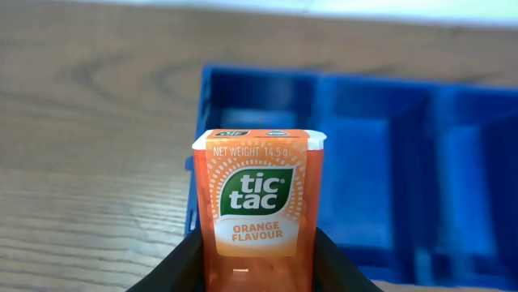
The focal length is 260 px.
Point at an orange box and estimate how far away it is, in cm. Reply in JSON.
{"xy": [257, 165], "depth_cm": 6.6}
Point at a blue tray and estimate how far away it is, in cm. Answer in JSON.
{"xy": [418, 216], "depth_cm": 22.5}
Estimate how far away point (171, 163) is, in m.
0.274
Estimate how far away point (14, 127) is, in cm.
27.6
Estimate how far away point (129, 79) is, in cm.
29.3
